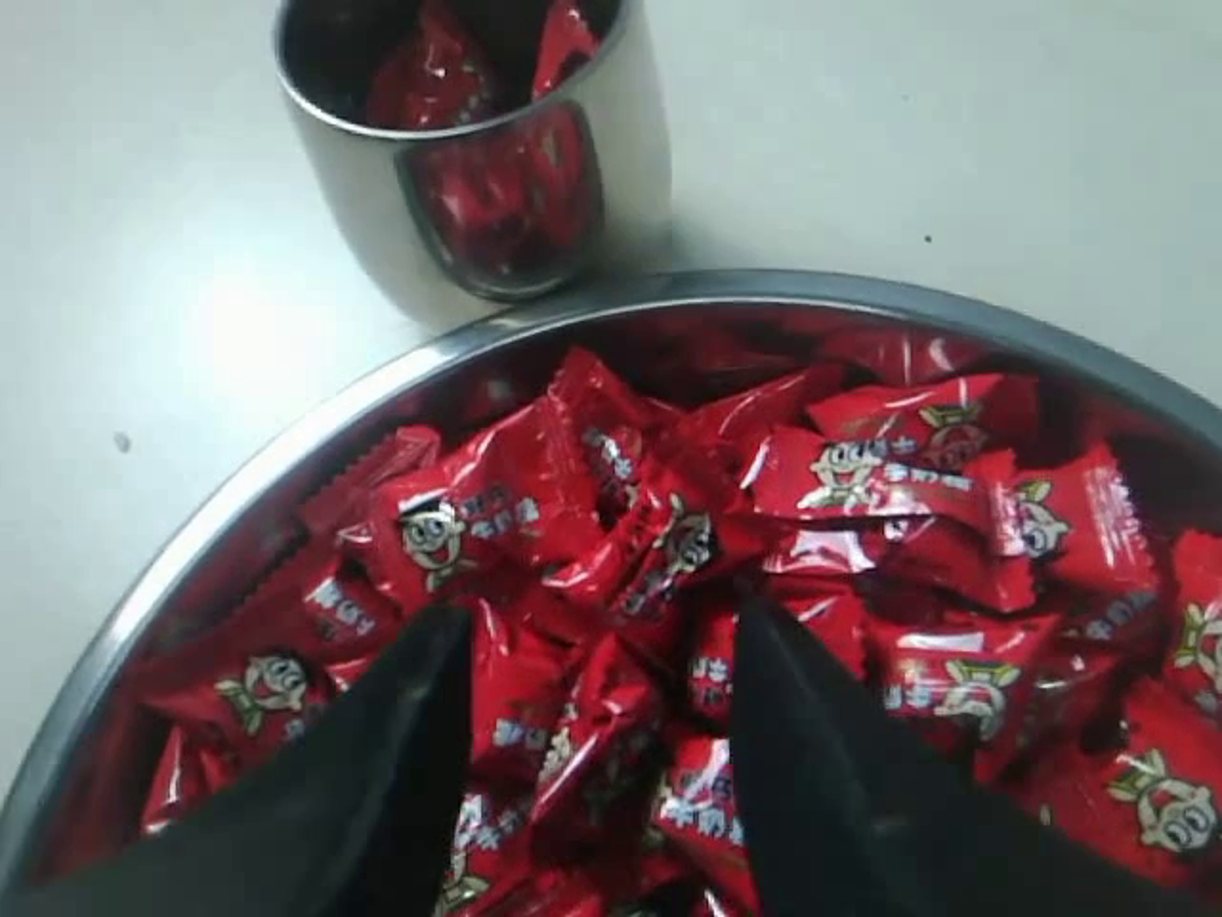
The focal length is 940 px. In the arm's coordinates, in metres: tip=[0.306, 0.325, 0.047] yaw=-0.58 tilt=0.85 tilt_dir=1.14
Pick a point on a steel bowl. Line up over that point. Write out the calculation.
Steel bowl: at (83, 782)
Going straight down, the gripper lands at: (628, 707)
Gap right in the picture ≈ -0.093 m
Gap up in the picture ≈ -0.010 m
Picture right, in the arm's axes = (cos(yaw), sin(yaw)) = (cos(-0.58), sin(-0.58)) = (0.836, -0.548)
Picture up, in the arm's axes = (-sin(yaw), cos(yaw)) = (0.548, 0.836)
Move = gap right · picture right + gap up · picture up = -0.093 · (0.836, -0.548) + (-0.010) · (0.548, 0.836) = (-0.083, 0.043) m
Goal = tip + move = (0.306, 0.325) + (-0.083, 0.043) = (0.223, 0.368) m
Length of the move = √((-0.083)² + 0.043²) = 0.093 m
Lined up to begin with (within 0.02 m)? 0.093 ≥ 0.02, so no
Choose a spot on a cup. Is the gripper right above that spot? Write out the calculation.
Cup: at (524, 199)
Going straight down, the gripper lands at: (628, 707)
Gap right in the picture ≈ -0.017 m
Gap up in the picture ≈ 0.087 m
Picture right, in the arm's axes = (cos(yaw), sin(yaw)) = (cos(-0.58), sin(-0.58)) = (0.836, -0.548)
Picture up, in the arm's axes = (-sin(yaw), cos(yaw)) = (0.548, 0.836)
Move = gap right · picture right + gap up · picture up = -0.017 · (0.836, -0.548) + 0.087 · (0.548, 0.836) = (0.033, 0.082) m
Goal = tip + move = (0.306, 0.325) + (0.033, 0.082) = (0.339, 0.407) m
Length of the move = √(0.033² + 0.082²) = 0.088 m
Lined up (within 0.02 m)? 0.088 ≥ 0.02, so no
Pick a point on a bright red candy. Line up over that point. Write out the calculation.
Bright red candy: at (940, 425)
Going straight down, the gripper lands at: (628, 707)
Gap right in the picture ≈ 0.054 m
Gap up in the picture ≈ 0.050 m
Picture right, in the arm's axes = (cos(yaw), sin(yaw)) = (cos(-0.58), sin(-0.58)) = (0.836, -0.548)
Picture up, in the arm's axes = (-sin(yaw), cos(yaw)) = (0.548, 0.836)
Move = gap right · picture right + gap up · picture up = 0.054 · (0.836, -0.548) + 0.050 · (0.548, 0.836) = (0.073, 0.012) m
Goal = tip + move = (0.306, 0.325) + (0.073, 0.012) = (0.379, 0.337) m
Length of the move = √(0.073² + 0.012²) = 0.074 m
Lined up to begin with (within 0.02 m)? 0.074 ≥ 0.02, so no
